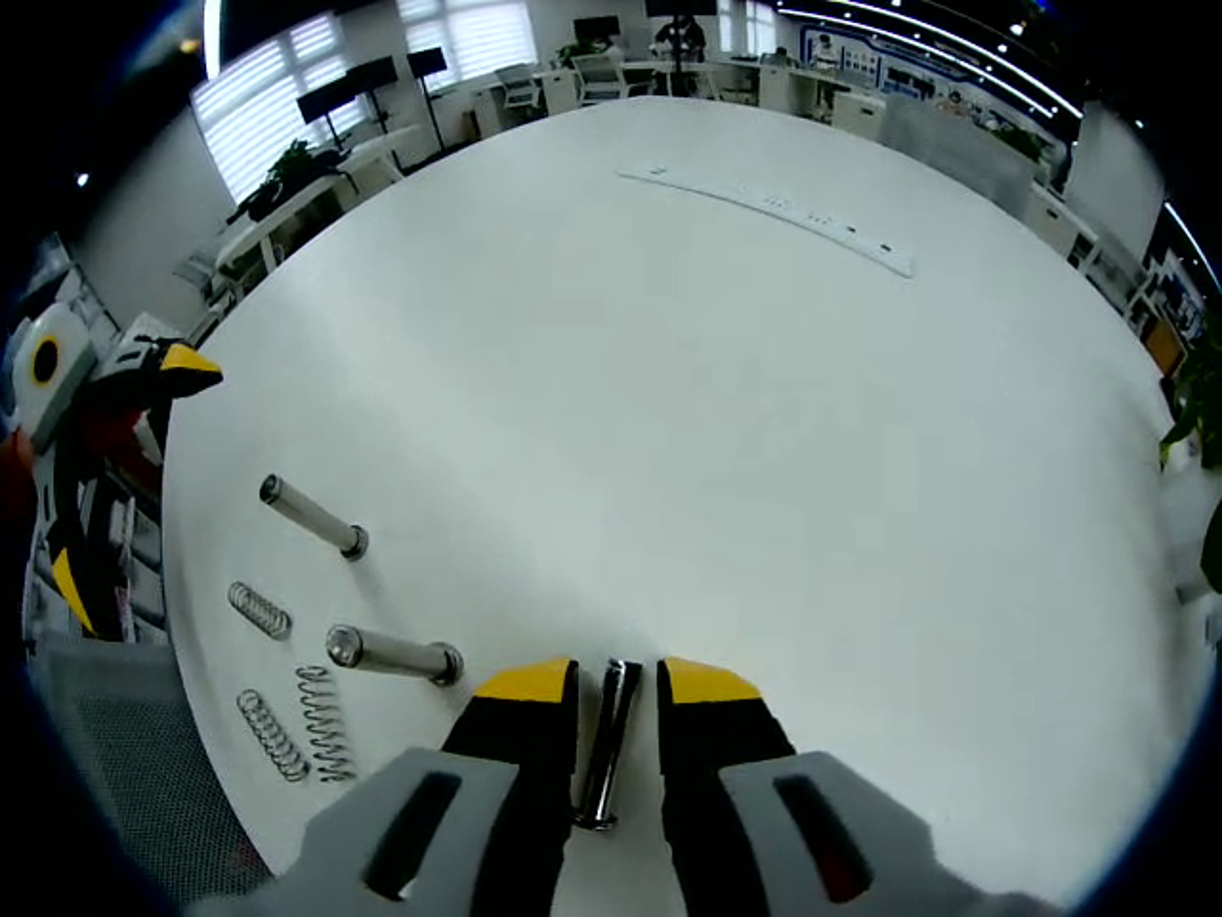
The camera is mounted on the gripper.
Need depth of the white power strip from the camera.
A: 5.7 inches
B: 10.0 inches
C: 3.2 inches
B
